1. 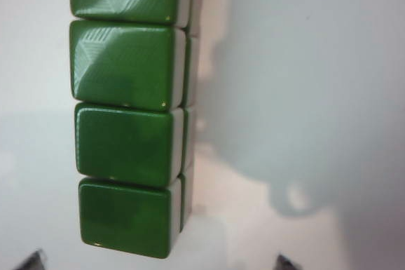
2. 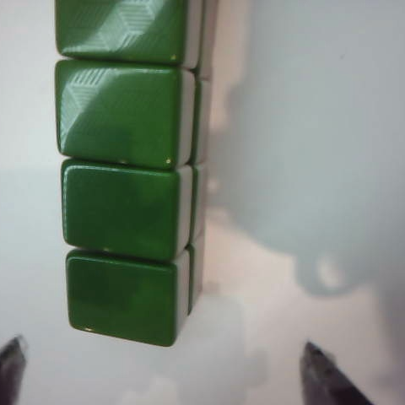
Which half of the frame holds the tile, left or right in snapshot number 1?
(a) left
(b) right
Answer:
a
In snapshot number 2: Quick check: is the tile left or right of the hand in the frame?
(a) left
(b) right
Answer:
a
